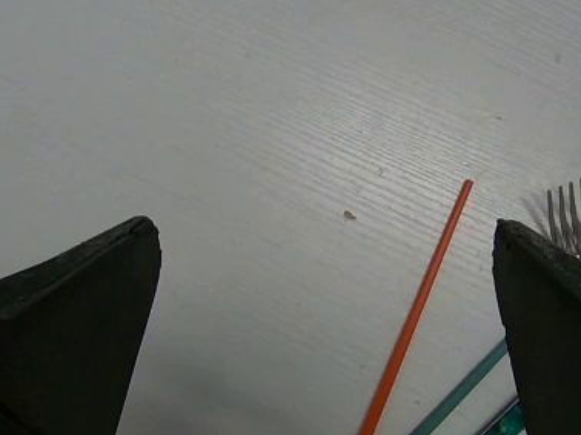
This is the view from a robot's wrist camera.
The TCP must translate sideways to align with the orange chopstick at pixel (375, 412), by 2cm right.
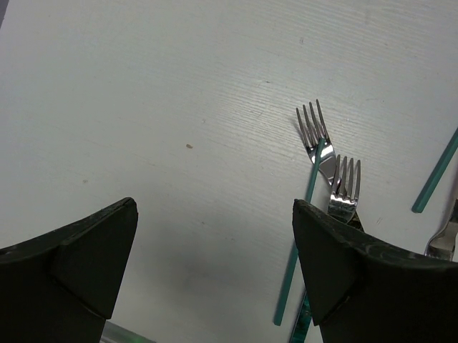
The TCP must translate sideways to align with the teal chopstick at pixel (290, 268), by 7cm right.
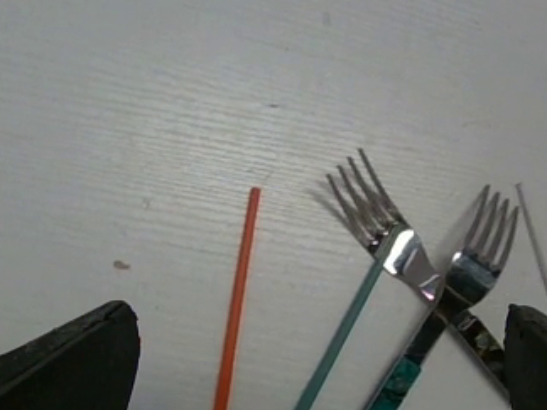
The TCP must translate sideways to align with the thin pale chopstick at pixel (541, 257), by 11cm right.
